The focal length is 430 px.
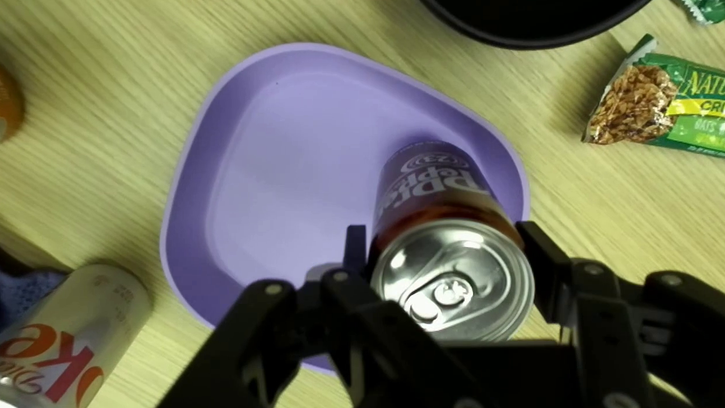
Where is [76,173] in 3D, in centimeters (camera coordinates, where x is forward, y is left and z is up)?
(24.7, 16.5, 1.8)

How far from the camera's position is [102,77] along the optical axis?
22.8 centimetres

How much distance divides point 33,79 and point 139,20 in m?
0.07

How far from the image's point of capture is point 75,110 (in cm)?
23.4

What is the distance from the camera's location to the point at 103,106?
9.21 inches

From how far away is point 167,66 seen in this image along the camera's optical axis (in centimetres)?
22.6

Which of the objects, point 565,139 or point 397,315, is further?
point 565,139

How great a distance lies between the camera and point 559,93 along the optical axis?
0.23 m

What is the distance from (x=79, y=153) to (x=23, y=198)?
0.05 metres

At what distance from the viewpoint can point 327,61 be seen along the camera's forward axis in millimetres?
219

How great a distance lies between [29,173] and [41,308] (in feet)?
0.26

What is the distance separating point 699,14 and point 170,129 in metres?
0.28

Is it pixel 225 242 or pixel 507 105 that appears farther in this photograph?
pixel 225 242

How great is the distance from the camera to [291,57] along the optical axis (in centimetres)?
21.5

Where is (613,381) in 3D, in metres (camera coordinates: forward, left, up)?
(0.076, -0.045, -0.032)

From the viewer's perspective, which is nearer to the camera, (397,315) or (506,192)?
(397,315)

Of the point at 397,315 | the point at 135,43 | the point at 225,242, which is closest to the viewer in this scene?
the point at 397,315

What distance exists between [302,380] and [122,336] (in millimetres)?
122

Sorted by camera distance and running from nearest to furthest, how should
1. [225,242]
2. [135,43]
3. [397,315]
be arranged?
[397,315] → [135,43] → [225,242]

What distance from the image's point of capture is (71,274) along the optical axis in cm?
25.1

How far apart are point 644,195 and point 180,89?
0.27 metres

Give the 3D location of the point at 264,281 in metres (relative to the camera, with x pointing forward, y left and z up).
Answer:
(0.120, 0.028, -0.022)

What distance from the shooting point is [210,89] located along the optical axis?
0.21 m
